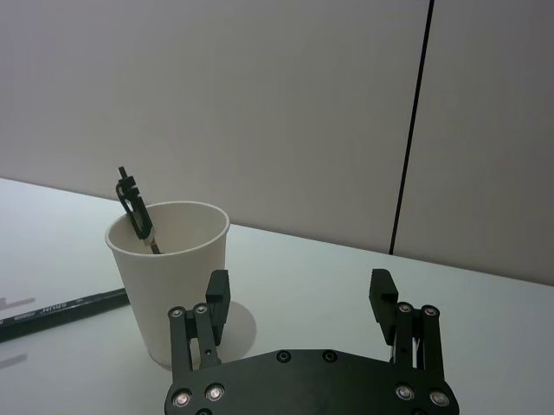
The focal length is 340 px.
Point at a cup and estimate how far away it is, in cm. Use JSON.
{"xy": [165, 277], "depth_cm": 22.3}
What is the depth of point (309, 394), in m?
0.10
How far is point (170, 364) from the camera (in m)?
0.27
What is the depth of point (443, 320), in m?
0.33
